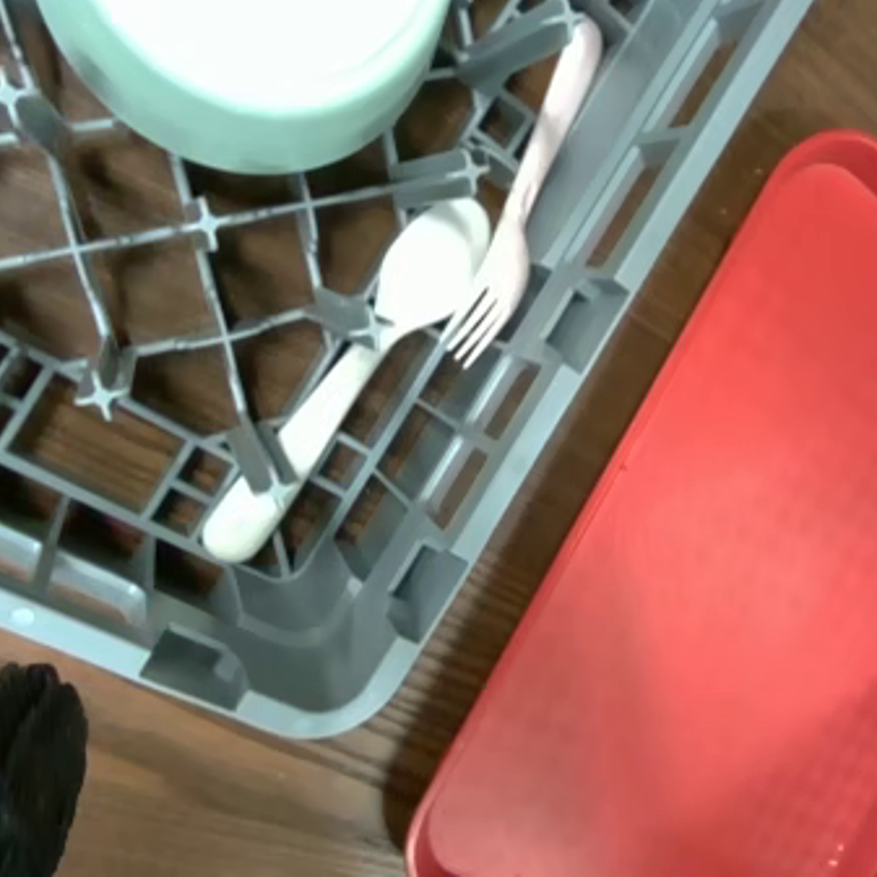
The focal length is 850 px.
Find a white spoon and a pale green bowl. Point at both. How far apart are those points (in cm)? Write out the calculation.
White spoon: at (347, 368), depth ~ 31.1 cm
Pale green bowl: at (240, 16), depth ~ 20.5 cm
Gap in the image plane ~ 8.1 cm
Depth gap = 31.1 - 20.5 = 10.6 cm
Total distance = sqrt(gap in the image plane**2 + depth gap**2) = sqrt(8.1**2 + 10.6**2) = 13.3 cm
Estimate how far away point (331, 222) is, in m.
0.317
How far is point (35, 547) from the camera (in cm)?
24.1
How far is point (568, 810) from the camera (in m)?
0.412
